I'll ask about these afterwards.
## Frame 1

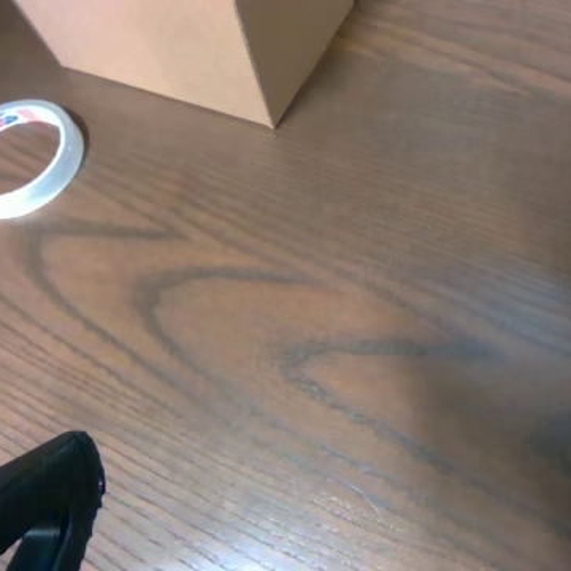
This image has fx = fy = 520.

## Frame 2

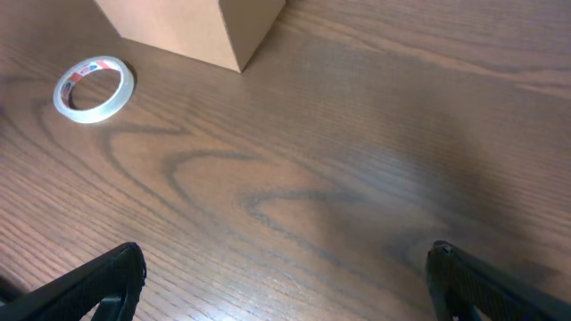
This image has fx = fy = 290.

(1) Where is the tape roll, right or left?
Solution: Left
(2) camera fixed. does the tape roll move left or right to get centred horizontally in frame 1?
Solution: Right
